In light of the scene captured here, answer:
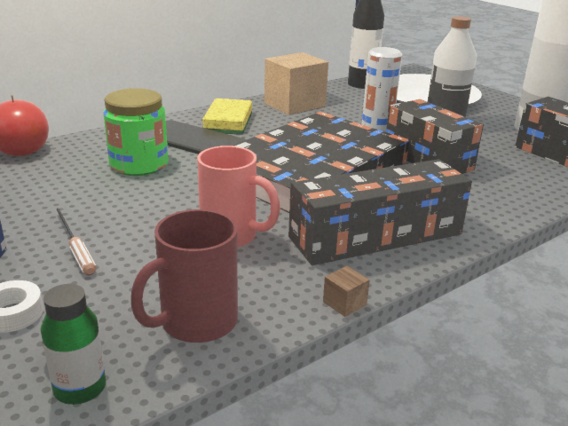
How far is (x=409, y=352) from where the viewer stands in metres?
1.493

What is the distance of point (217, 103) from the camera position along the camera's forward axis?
1073 millimetres

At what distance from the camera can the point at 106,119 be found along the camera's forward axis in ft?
2.757

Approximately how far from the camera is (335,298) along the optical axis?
614 millimetres

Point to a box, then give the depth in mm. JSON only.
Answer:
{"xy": [376, 209], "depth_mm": 687}

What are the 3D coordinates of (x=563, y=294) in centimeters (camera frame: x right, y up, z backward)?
(76.7, -22.3, -172.2)

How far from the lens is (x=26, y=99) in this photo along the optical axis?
1.152 metres

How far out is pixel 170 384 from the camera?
525 mm

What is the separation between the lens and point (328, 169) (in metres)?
0.824

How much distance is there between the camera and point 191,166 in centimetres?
90.5

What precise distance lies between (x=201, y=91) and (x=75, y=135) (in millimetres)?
432

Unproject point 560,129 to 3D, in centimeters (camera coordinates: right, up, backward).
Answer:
(41.3, 12.5, -93.6)

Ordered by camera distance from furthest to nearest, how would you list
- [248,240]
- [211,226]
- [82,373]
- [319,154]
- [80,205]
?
[319,154], [80,205], [248,240], [211,226], [82,373]

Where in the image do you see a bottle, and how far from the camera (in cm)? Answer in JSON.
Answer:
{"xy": [72, 345], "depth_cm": 47.5}

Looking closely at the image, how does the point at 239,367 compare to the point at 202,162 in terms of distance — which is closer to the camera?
the point at 239,367

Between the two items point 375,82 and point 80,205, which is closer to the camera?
point 80,205

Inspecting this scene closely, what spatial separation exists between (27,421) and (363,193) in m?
0.393

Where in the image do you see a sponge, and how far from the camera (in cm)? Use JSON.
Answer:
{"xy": [228, 115], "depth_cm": 102.2}

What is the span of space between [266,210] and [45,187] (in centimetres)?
29.8

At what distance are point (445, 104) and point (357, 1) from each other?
1.282 meters
